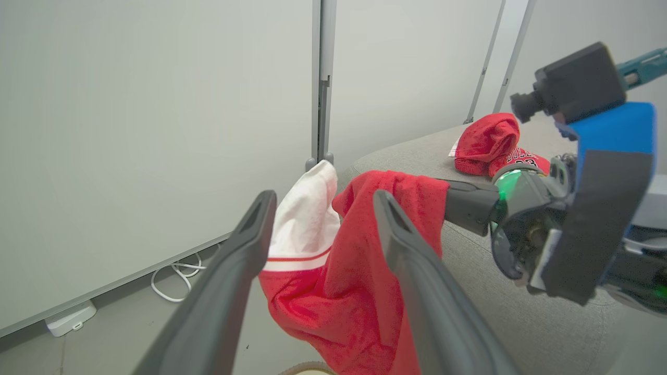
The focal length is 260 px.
Operator: Say the depth of the jersey at (490,144). Answer in cm. Roughly is fine.
Robot: 48cm
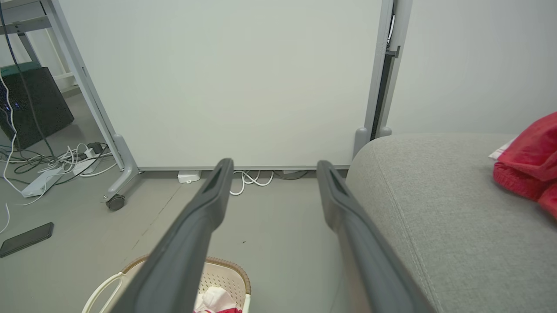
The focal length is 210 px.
Operator: Say the depth of the basket at (226,271). Answer in cm. Roughly is fine.
Robot: 45cm
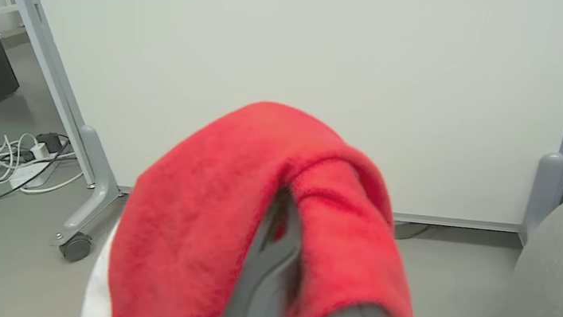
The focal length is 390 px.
Operator: Say the depth of point (440,311). Answer in cm. Roughly is fine.
Robot: 67cm
